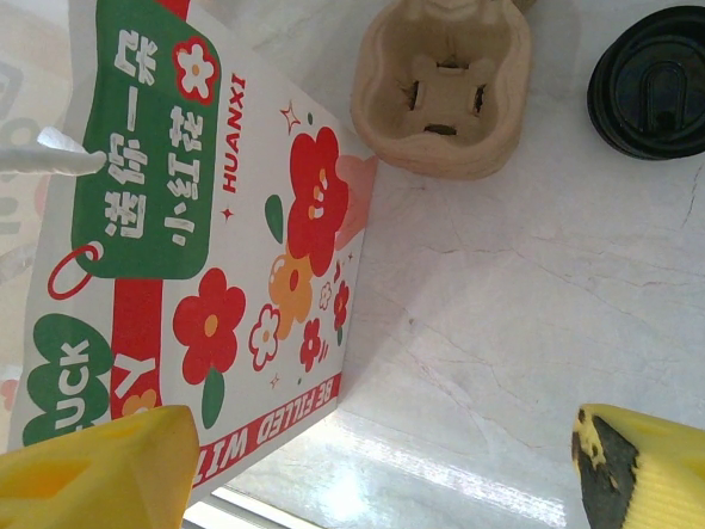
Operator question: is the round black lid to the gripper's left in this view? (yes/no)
No

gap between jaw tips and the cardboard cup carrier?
28.1 cm

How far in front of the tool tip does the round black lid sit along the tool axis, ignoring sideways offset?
25.3 cm

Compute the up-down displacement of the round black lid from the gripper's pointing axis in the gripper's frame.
Up 3.9 cm

